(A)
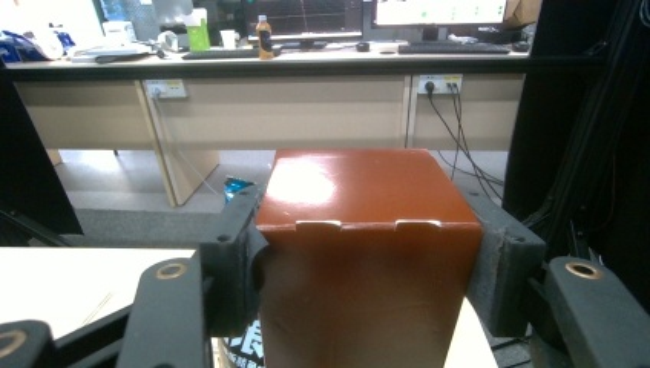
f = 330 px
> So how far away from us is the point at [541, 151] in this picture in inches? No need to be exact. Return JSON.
{"answer_in": 42}
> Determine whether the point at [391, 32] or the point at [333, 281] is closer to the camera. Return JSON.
{"answer": "point at [333, 281]"}
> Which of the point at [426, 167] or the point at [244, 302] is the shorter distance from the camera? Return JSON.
{"answer": "point at [244, 302]"}
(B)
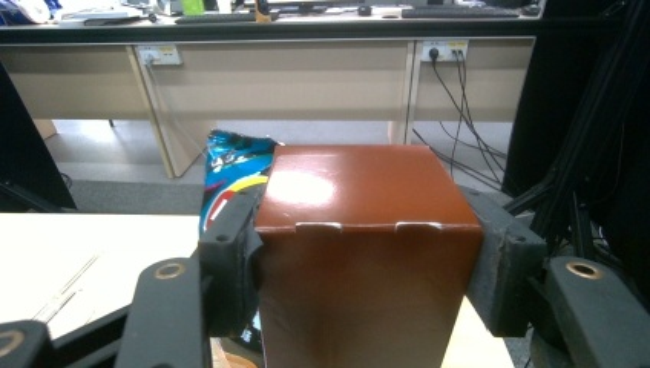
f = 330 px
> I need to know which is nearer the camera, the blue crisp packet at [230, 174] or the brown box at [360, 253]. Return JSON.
{"answer": "brown box"}
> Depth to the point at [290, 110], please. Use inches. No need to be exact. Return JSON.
{"answer_in": 59}
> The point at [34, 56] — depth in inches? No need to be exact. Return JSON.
{"answer_in": 56}
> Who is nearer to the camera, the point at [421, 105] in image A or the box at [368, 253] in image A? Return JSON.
{"answer": "box at [368, 253] in image A"}
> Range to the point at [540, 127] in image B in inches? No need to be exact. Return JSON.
{"answer_in": 42}
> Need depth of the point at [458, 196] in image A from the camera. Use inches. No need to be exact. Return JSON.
{"answer_in": 3}
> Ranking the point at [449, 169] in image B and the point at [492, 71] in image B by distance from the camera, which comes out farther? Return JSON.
{"answer": "point at [449, 169] in image B"}
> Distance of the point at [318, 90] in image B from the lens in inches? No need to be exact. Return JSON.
{"answer_in": 57}
